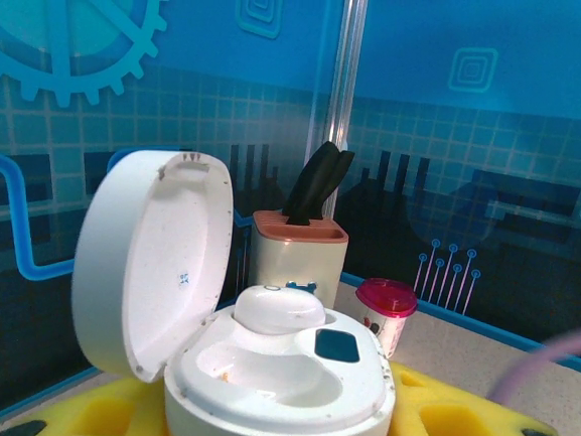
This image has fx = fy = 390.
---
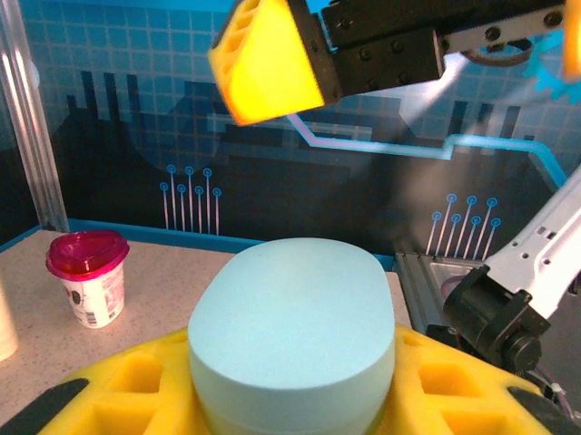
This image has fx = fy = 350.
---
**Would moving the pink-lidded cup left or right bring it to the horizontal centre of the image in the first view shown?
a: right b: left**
b: left

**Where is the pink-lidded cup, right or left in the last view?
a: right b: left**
b: left

